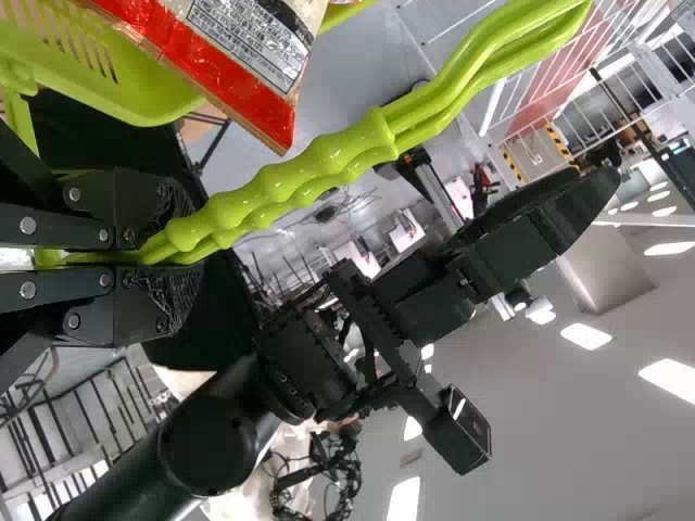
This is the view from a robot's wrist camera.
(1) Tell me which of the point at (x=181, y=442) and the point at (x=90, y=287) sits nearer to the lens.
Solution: The point at (x=90, y=287), it seems.
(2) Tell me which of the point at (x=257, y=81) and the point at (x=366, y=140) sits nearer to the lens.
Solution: The point at (x=366, y=140), it seems.
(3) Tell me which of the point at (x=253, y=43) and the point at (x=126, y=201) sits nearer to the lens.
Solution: The point at (x=126, y=201), it seems.
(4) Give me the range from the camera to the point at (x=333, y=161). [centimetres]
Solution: About 15.2 centimeters.
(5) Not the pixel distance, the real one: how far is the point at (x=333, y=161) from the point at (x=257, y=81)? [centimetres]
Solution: Close to 8.3 centimeters.
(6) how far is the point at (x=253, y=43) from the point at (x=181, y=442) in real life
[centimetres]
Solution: Just about 25.9 centimeters.
